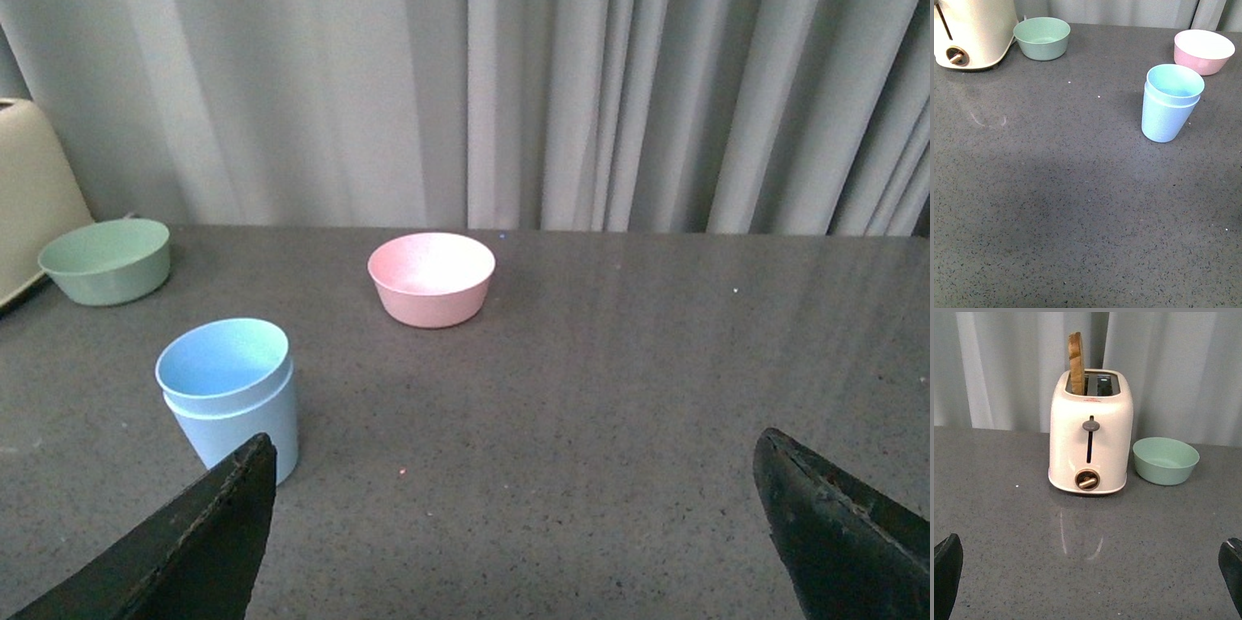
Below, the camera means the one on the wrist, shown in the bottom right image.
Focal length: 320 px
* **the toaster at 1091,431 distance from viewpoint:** 45.7 cm
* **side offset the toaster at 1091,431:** right 3.7 cm
